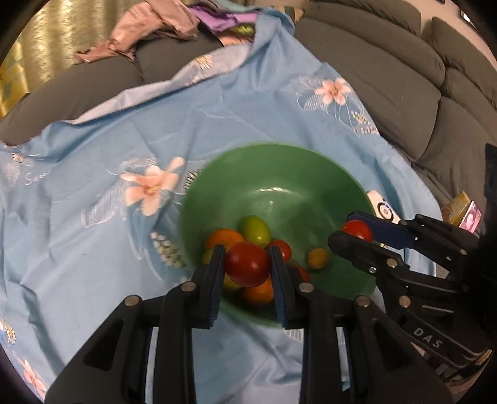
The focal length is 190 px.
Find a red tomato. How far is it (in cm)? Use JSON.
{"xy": [247, 264], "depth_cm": 10.2}
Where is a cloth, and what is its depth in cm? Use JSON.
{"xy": [263, 91], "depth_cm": 50.4}
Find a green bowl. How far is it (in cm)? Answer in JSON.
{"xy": [301, 192], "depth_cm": 25.8}
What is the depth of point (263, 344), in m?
0.146
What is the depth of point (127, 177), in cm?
23.1
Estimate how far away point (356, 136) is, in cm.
40.2
